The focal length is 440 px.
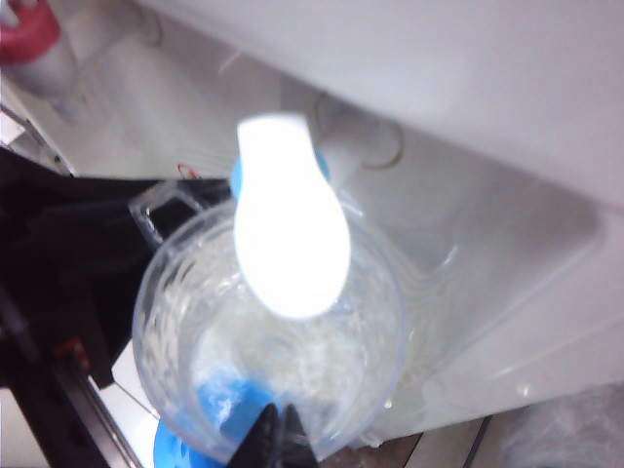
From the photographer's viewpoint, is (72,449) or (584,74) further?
(72,449)

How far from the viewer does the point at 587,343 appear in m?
0.095

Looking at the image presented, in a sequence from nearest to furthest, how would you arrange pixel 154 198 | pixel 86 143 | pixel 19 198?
pixel 19 198 < pixel 154 198 < pixel 86 143

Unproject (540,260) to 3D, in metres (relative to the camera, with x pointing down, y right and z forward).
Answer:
(0.006, 0.045, 0.090)

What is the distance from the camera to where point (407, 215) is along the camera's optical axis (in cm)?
17.2

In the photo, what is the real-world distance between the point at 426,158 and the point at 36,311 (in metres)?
0.115

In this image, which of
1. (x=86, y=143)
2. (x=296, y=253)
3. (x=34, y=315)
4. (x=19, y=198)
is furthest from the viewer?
(x=86, y=143)

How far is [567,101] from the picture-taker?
0.173 feet

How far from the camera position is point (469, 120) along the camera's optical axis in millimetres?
63

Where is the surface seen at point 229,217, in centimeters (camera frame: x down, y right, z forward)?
(-0.5, -2.8, 14.2)

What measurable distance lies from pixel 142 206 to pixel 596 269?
130 mm

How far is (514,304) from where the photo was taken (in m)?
0.099

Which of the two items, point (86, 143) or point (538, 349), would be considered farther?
point (86, 143)

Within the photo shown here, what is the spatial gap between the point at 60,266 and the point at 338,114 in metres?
0.094

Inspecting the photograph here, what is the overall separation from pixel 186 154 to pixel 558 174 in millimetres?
216

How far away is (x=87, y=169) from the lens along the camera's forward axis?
270 millimetres

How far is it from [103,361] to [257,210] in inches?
3.53

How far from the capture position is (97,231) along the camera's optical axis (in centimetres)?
13.9

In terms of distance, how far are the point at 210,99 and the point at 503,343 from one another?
14.6cm

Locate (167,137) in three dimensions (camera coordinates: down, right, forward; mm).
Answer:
(-52, -83, 244)

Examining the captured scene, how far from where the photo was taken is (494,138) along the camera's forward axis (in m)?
0.063

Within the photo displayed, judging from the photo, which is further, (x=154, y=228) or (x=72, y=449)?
(x=154, y=228)

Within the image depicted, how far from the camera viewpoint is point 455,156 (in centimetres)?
13.2
